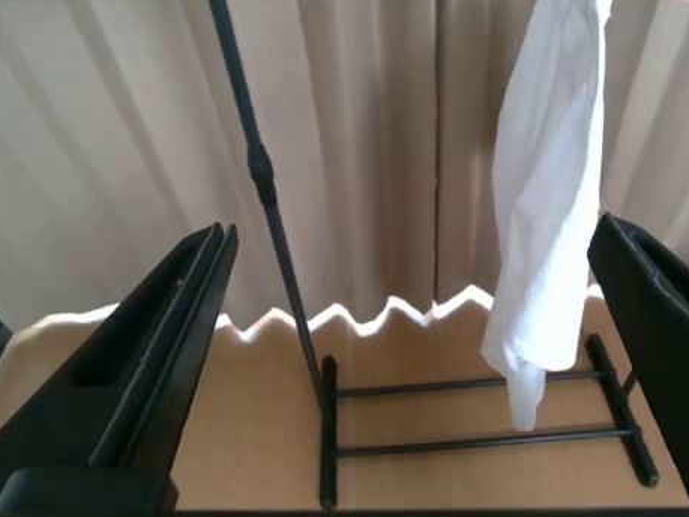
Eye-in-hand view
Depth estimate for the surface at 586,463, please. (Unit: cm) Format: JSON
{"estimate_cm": 112.9}
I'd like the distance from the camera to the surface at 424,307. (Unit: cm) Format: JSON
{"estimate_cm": 146.2}
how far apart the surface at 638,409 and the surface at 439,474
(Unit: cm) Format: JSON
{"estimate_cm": 54.4}
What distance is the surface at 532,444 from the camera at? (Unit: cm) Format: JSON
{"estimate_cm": 118.0}
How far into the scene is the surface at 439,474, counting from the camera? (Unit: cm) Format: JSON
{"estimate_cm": 116.1}
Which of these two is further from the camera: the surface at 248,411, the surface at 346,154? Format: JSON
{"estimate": "surface at 248,411"}
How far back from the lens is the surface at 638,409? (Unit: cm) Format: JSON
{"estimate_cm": 119.7}
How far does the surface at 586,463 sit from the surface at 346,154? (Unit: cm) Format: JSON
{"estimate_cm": 92.4}
